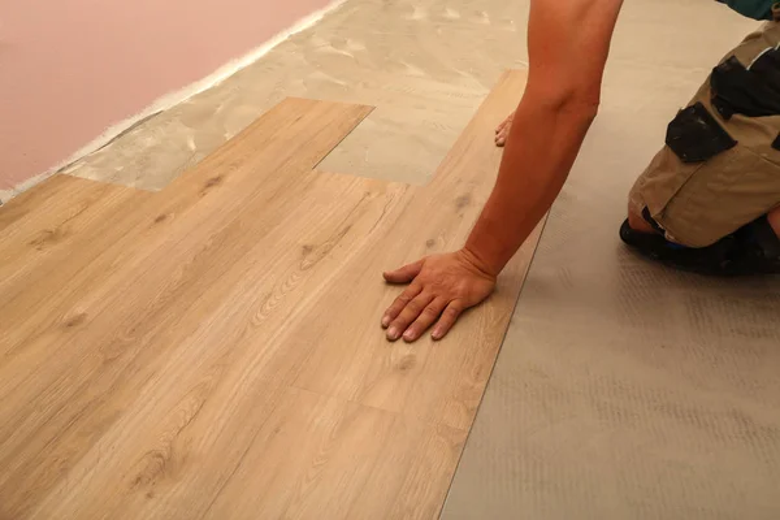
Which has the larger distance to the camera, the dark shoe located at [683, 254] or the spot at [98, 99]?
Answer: It would be the spot at [98, 99].
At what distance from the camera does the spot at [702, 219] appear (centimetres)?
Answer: Maybe 151.1 cm.
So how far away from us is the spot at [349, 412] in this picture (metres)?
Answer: 1.375 m or so.
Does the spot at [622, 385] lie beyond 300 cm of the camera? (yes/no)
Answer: no
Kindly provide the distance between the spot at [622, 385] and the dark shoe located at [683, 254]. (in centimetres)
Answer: They're about 33.9 cm apart.
